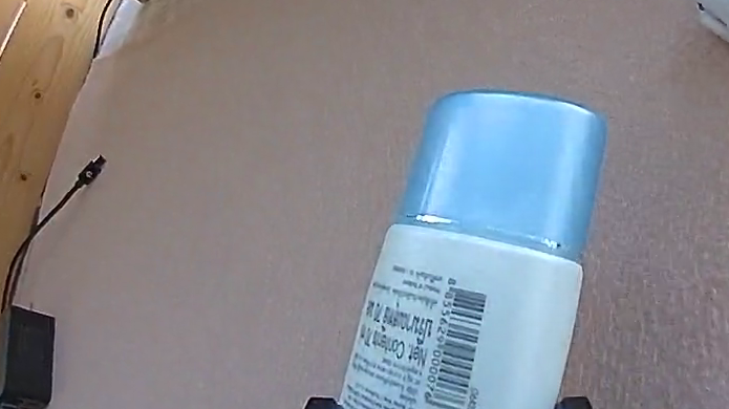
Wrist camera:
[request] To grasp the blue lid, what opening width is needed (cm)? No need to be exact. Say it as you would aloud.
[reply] Three centimetres
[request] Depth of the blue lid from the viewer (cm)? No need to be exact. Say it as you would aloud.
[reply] Twelve centimetres
